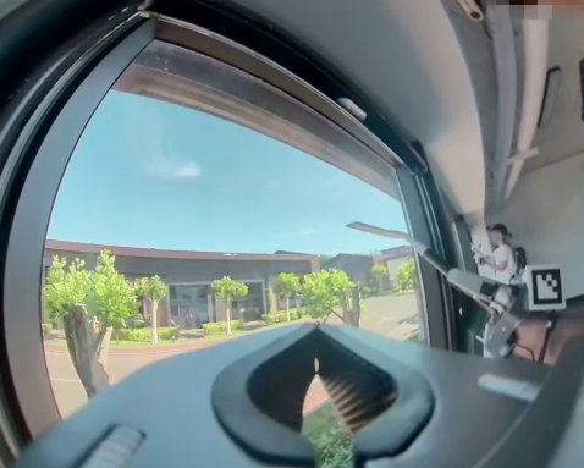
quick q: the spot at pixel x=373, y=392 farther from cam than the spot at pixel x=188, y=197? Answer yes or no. No
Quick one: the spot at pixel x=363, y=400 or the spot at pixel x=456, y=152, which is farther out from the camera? The spot at pixel x=456, y=152
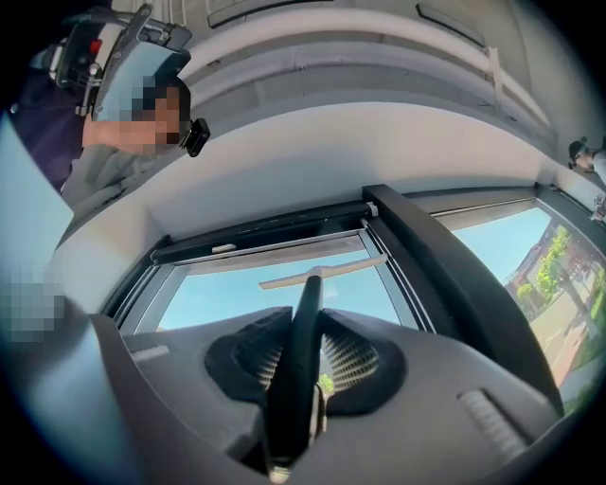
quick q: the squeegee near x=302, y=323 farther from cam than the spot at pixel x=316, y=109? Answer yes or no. No
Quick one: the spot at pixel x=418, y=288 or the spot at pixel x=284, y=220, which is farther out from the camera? The spot at pixel x=284, y=220
